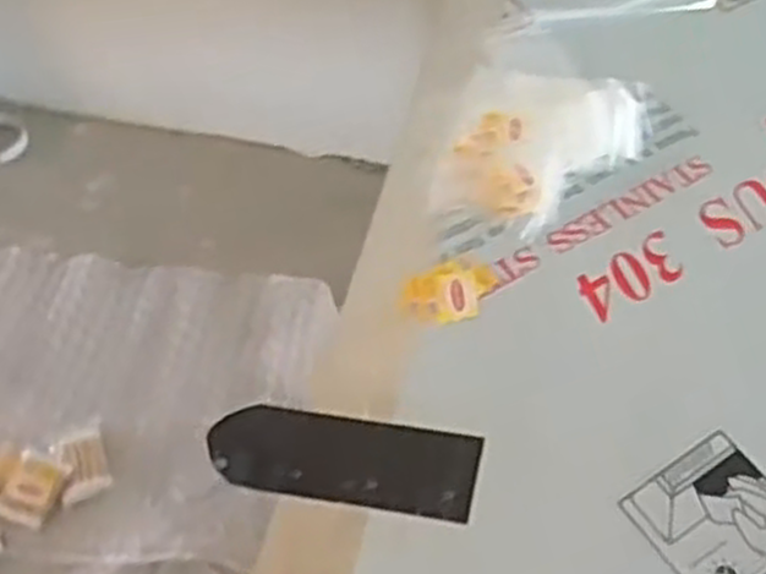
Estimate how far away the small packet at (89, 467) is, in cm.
109.7
